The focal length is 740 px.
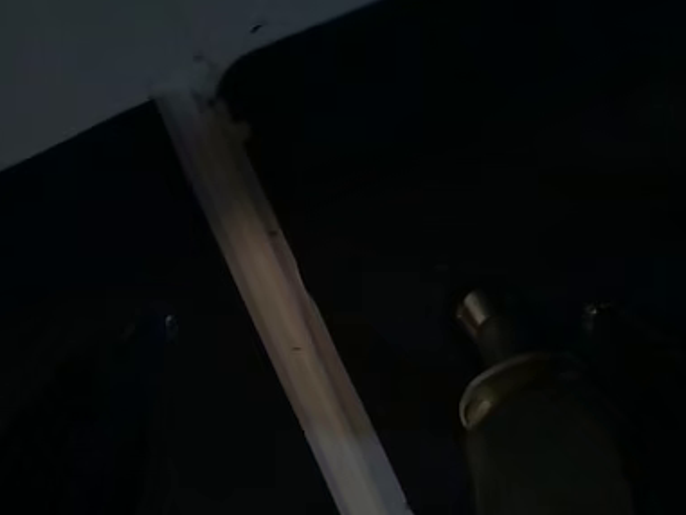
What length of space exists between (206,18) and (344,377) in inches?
13.50

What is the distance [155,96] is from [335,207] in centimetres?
18.9

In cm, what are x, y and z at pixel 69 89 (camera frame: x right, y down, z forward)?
(-24.9, -15.3, 64.9)

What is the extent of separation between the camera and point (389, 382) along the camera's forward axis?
2.194 ft

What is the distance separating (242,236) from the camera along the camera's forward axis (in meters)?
0.65

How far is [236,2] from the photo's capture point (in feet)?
2.04

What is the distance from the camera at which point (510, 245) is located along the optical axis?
2.081ft

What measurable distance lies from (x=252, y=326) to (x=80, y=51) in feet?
0.97

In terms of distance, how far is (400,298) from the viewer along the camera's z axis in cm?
65.2

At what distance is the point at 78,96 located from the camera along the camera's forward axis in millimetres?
648

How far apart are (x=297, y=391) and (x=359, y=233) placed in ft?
0.52

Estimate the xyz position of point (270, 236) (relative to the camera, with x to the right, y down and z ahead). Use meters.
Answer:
(-0.065, -0.019, 0.650)

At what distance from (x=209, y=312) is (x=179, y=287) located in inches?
1.43

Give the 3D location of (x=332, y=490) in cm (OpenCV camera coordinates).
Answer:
(-1.1, 21.9, 69.3)

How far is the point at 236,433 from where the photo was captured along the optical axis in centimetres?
68.8

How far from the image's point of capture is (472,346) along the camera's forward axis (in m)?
0.66

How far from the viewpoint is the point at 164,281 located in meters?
0.67
